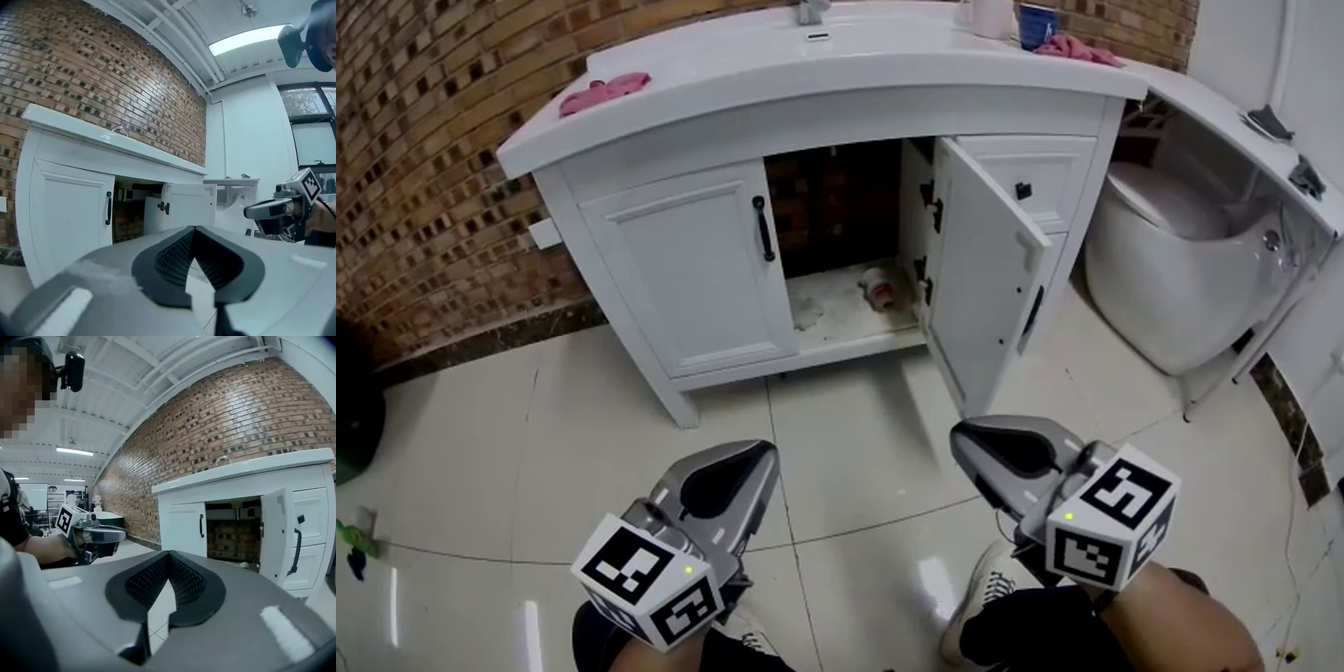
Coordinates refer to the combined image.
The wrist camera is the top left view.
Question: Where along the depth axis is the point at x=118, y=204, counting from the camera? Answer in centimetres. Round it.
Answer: 81 cm

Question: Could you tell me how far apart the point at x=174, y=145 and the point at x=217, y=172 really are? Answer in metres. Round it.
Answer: 0.78 m

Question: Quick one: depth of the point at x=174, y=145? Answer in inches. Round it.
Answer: 51 in

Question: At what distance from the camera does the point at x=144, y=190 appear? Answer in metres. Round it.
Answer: 0.90 m

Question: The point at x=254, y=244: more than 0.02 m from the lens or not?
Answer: yes

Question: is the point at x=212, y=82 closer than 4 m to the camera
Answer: yes

